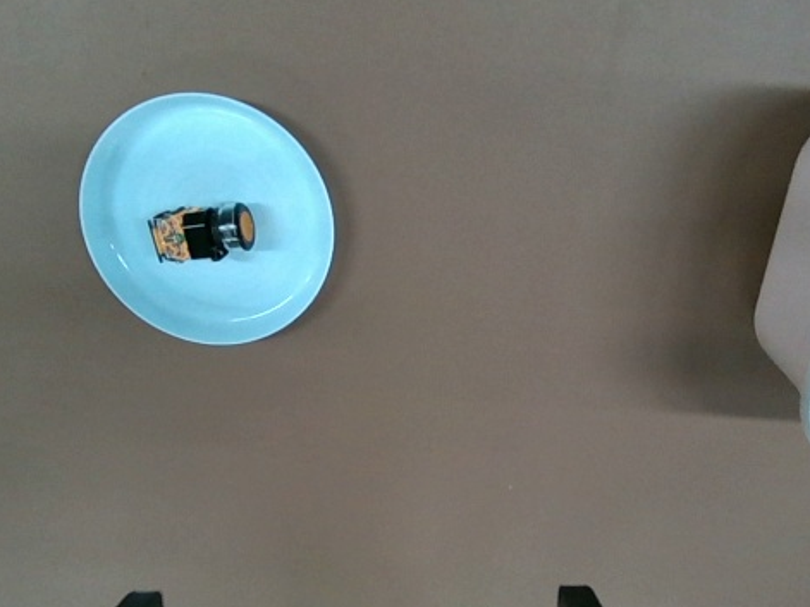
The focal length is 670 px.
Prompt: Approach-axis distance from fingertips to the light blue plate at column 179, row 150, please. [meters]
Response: 0.332 meters

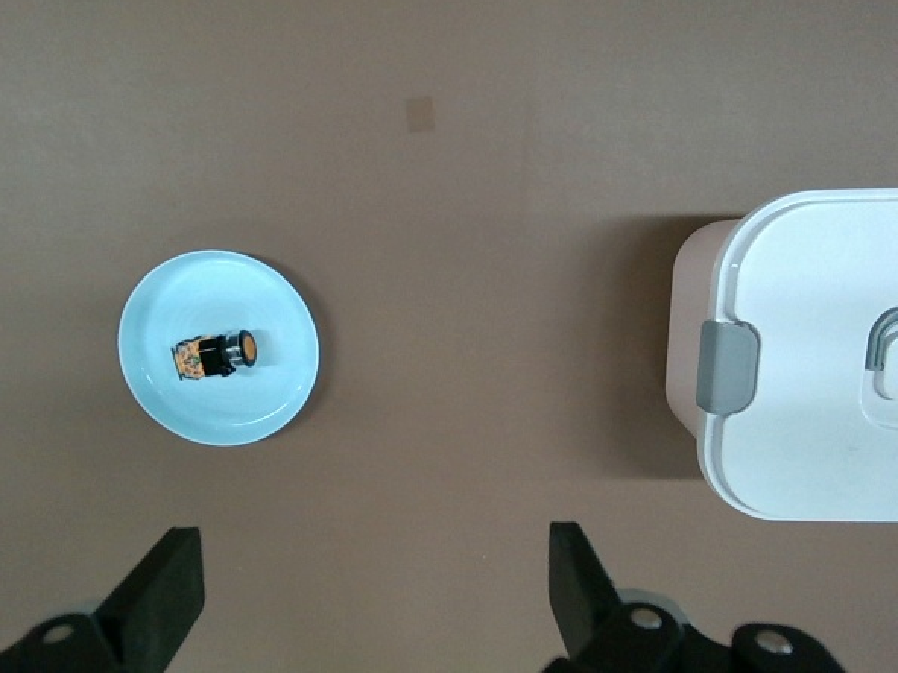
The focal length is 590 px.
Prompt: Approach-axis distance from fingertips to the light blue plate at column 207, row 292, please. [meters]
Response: 0.390 meters

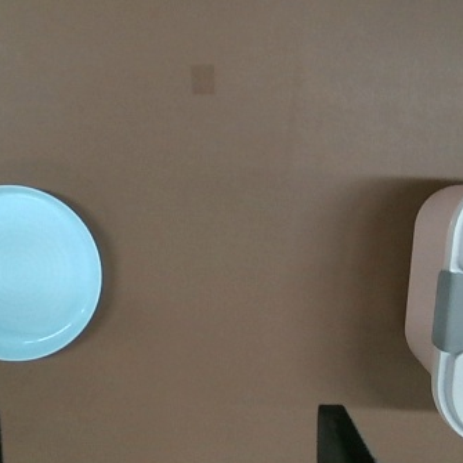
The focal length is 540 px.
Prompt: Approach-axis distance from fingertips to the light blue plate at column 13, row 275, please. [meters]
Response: 0.401 meters

